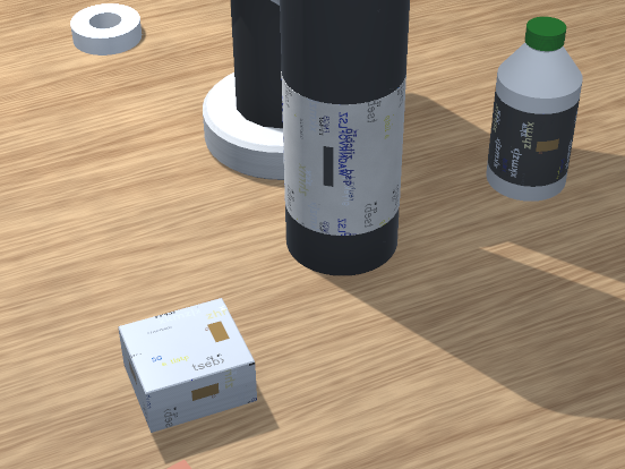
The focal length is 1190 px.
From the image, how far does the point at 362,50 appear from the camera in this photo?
778 millimetres

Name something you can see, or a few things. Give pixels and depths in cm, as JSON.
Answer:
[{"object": "box", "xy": [188, 364], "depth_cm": 77.8}, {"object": "bottle", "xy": [534, 114], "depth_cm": 91.9}]

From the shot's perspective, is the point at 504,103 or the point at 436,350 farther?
the point at 504,103

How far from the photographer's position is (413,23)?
1196 millimetres

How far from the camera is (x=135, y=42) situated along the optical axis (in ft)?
3.821

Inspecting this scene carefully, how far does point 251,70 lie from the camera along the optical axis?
3.172 feet

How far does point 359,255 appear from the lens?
89.2cm

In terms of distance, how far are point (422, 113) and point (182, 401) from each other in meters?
0.411

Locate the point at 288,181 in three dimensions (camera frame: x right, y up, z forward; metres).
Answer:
(-0.018, 0.039, 0.880)

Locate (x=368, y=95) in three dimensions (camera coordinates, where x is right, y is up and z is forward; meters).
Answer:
(0.038, 0.094, 0.802)

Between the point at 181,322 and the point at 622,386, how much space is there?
0.998 ft

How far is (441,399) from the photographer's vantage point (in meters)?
0.805

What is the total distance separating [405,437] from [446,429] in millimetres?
28

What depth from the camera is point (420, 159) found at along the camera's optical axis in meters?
1.018

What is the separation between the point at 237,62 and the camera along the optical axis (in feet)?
3.215

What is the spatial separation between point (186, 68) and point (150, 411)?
0.455m
